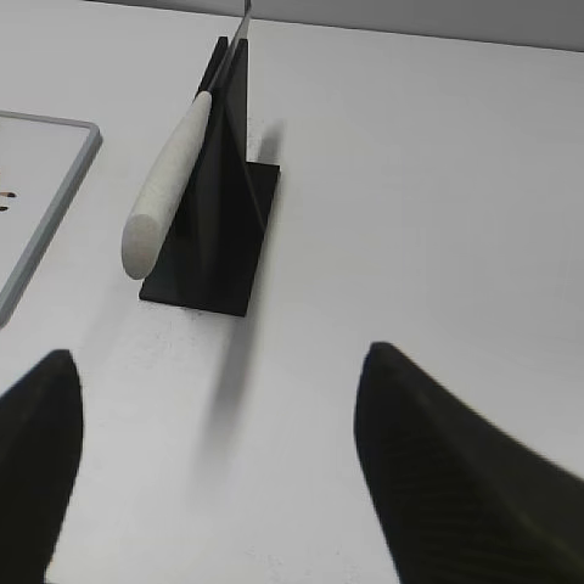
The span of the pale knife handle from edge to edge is 0.7 inches.
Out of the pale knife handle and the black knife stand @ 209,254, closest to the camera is the pale knife handle.
